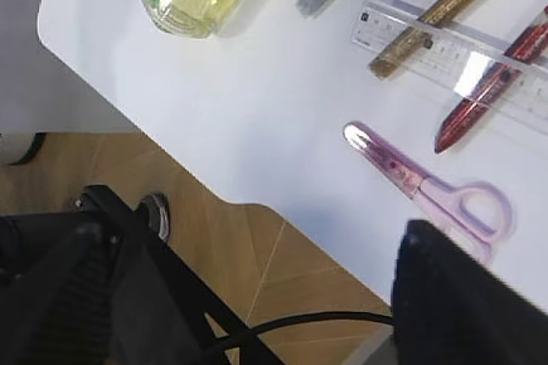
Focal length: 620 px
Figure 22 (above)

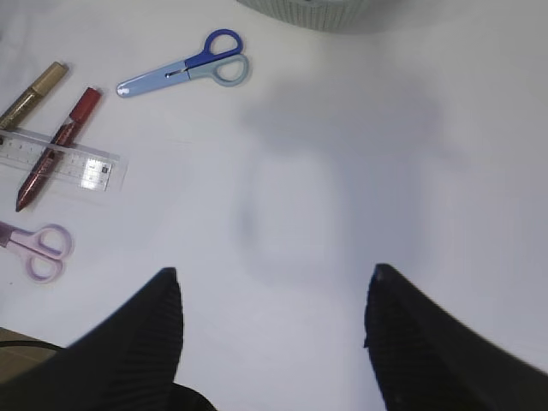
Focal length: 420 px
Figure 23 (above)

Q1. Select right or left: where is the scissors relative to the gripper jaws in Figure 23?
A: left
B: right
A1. A

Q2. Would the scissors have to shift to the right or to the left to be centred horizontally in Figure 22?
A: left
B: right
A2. A

